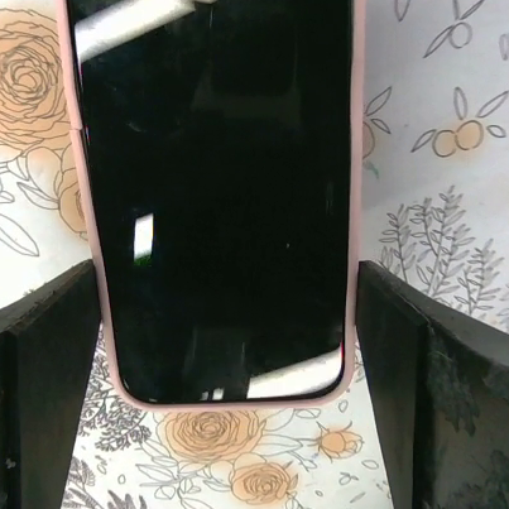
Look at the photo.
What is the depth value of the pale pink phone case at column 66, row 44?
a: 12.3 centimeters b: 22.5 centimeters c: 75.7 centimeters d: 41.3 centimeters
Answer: a
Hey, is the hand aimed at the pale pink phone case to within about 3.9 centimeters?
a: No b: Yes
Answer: a
